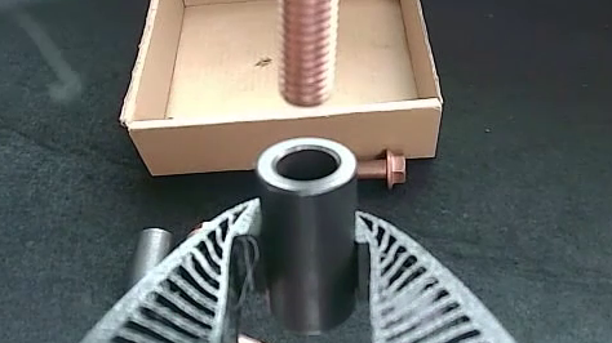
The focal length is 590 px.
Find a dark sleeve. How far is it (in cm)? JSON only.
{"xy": [306, 236], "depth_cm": 11.1}
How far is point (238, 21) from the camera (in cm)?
39.4
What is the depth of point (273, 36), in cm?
38.3
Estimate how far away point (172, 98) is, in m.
0.348
